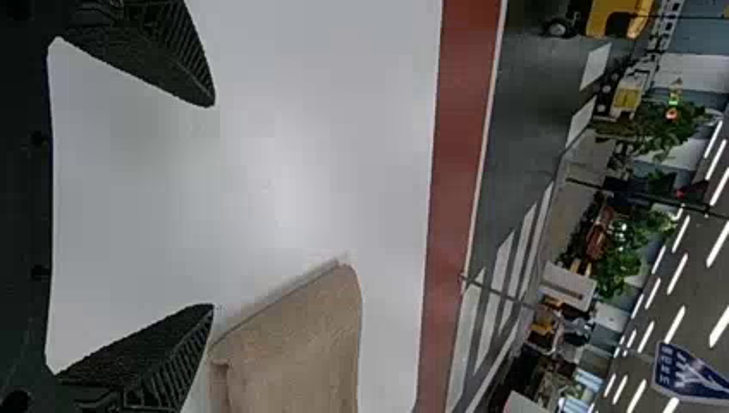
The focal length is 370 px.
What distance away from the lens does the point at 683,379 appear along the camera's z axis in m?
2.500

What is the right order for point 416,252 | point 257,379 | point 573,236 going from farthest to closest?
1. point 573,236
2. point 416,252
3. point 257,379

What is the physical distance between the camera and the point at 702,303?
21.832 feet

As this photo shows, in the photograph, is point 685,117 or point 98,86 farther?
point 685,117

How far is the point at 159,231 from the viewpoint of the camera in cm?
26.1

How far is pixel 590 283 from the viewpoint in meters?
6.903

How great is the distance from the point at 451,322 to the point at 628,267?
27.117ft

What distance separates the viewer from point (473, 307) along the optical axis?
4.351 m

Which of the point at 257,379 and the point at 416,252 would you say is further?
the point at 416,252

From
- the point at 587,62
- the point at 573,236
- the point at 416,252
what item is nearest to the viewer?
the point at 416,252

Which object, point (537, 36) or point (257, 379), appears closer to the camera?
point (257, 379)

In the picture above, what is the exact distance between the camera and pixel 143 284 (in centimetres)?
26.3

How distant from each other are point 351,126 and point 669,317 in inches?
431.06

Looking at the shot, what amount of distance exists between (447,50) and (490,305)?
12.602ft

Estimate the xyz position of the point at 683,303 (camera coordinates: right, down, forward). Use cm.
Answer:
(677.2, 209.9, 782.9)

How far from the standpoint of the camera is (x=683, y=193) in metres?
5.234

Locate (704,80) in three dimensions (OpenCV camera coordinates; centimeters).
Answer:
(1042.1, -383.6, 1133.4)

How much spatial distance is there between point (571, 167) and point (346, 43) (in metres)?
7.309

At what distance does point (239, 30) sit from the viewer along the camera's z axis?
0.262 metres

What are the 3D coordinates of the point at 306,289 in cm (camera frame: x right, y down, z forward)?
(-5.7, 8.4, 36.8)

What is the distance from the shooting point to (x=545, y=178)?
565.9cm

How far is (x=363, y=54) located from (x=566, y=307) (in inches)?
352.44

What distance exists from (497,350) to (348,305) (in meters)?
6.957
